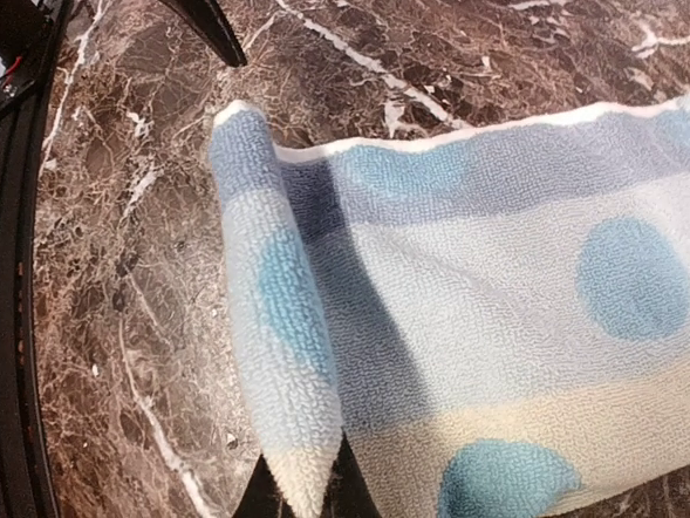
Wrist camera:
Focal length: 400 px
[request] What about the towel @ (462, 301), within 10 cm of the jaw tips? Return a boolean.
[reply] True
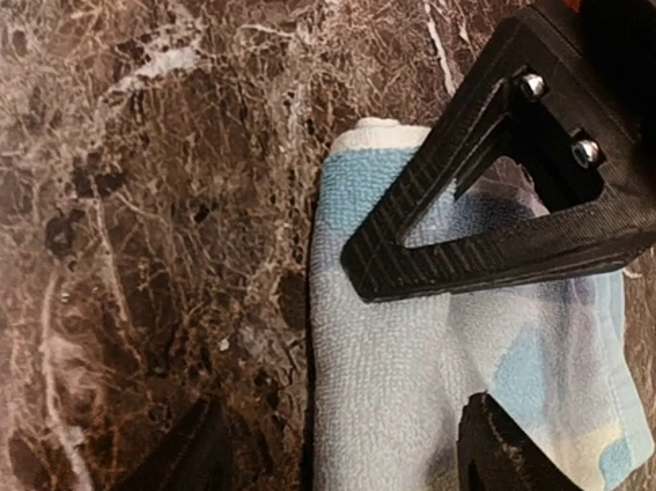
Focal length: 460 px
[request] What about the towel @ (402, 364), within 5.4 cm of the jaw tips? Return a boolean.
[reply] True
